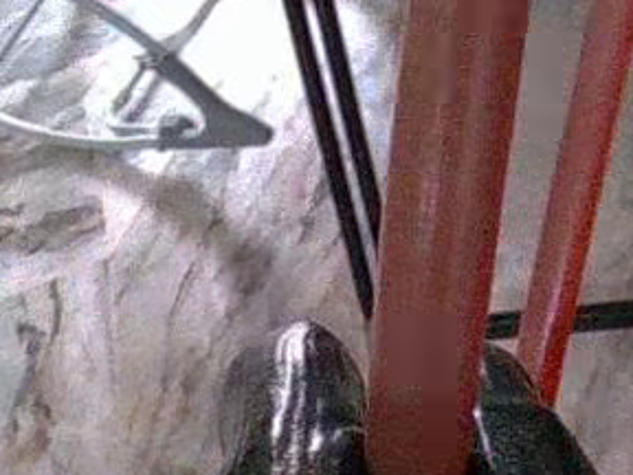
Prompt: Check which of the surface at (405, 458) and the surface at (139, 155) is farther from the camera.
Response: The surface at (139, 155) sits farther back.

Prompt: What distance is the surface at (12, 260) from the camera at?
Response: It's 116.9 cm away.

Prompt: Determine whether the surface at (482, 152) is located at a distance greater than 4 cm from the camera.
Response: Yes.

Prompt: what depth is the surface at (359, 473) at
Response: Maybe 6.6 cm.

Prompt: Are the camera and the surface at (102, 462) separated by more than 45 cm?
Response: Yes.

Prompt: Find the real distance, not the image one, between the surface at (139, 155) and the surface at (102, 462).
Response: I get 43.7 cm.

